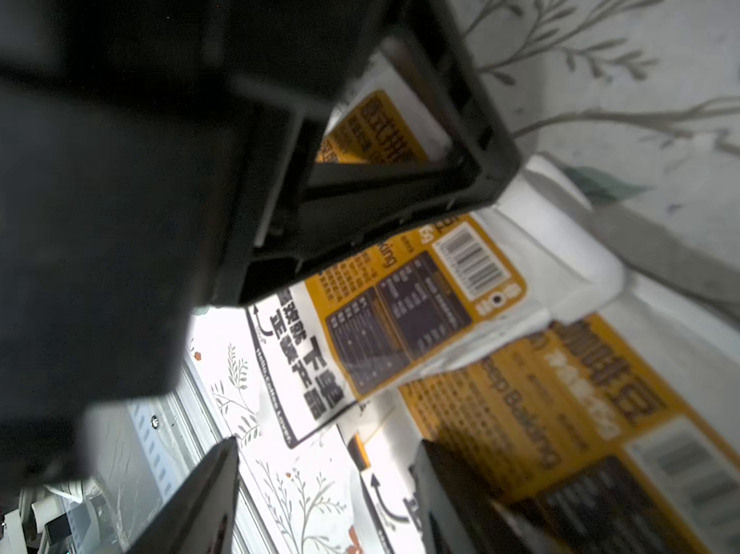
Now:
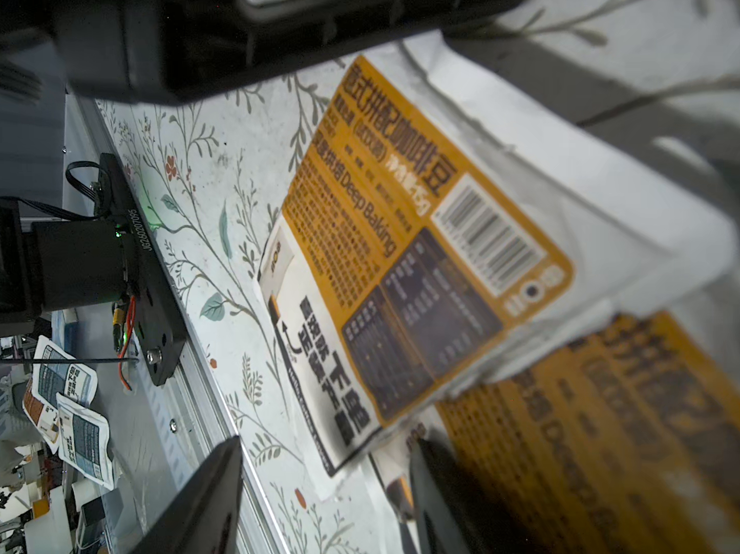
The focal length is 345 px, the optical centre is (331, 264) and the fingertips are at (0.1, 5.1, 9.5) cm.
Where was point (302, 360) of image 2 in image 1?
[272, 342]
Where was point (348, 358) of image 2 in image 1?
[328, 342]
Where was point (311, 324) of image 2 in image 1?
[287, 310]
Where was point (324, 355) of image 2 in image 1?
[299, 339]
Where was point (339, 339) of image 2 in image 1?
[321, 326]
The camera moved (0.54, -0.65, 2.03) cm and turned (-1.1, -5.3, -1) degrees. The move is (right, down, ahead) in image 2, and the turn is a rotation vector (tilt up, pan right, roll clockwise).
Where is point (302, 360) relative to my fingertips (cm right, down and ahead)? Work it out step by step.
Match in image 1: (272, 342)
Lens distortion: small
With the camera's turn undone = (272, 342) rotated by (1.1, 5.3, 1) degrees = (303, 333)
Shift in y = 333 - 360 = -27 px
Pixels from centre = 333 - 264 = 69 px
Depth = (focal length * move down - pixels from centre * move ahead) / shift = (345 * (-0.65) - 69 * 2.03) / (-27) = (-224.25 - 140.07) / (-27) = -364.32 / (-27) = 13.5 cm
Right of the camera ~ -1.1 cm
Down from the camera ~ 3.5 cm
Offset = (right, down, depth) - fingertips = (-1.1, 3.5, 13.5) - (0.1, 5.1, 9.5) = (-1.2, -1.6, 4.0) cm
Is that point where the fingertips would close? no
